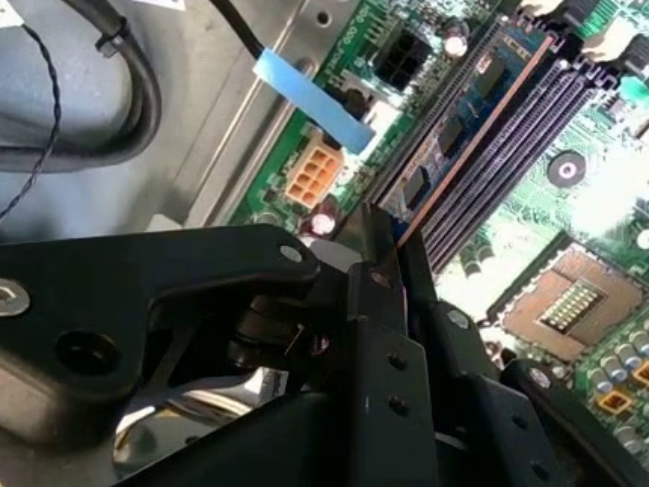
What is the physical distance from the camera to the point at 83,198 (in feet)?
0.685

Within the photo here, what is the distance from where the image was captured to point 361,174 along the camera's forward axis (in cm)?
18.1

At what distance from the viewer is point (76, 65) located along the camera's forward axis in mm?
187

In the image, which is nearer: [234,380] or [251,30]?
[234,380]

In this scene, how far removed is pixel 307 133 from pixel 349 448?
0.121 m

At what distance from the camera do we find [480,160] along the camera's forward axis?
6.89 inches

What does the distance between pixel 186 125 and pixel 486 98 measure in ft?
0.309

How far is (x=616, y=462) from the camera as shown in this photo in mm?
96

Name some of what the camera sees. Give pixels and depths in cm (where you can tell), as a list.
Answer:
- black cables [56, 86]
- blue label [313, 100]: 15.6 cm

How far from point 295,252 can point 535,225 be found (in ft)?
0.353

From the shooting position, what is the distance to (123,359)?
7.1cm

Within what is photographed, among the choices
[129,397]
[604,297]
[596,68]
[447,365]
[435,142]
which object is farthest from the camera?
[604,297]

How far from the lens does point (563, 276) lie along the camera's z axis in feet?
0.654

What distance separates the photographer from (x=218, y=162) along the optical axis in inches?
7.77

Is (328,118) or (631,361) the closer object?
(328,118)

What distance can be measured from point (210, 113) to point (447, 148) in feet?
0.248

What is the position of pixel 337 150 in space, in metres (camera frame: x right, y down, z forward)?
(0.004, -0.026, 0.171)

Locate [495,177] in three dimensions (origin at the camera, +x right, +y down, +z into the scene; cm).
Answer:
(5.2, -2.0, 17.8)
